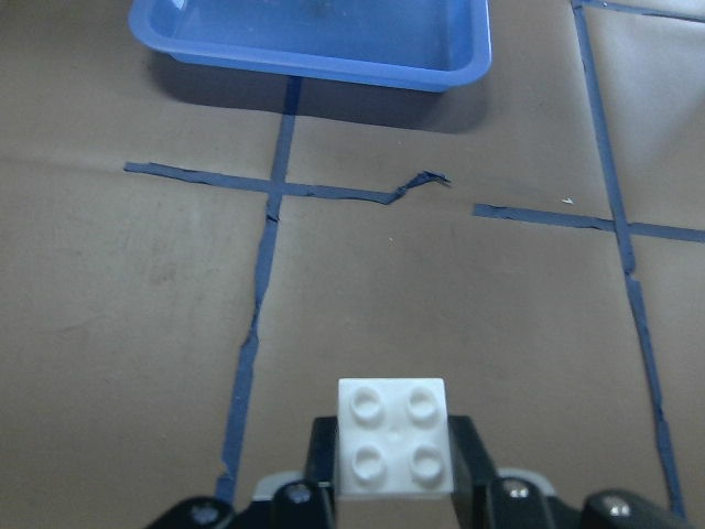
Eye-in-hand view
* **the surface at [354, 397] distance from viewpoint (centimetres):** 14.8
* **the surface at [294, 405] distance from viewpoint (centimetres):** 28.2
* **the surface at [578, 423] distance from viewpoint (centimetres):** 29.1
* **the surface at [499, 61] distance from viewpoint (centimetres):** 42.5
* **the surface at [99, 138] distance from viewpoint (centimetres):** 35.2
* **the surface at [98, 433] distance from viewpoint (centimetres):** 26.6
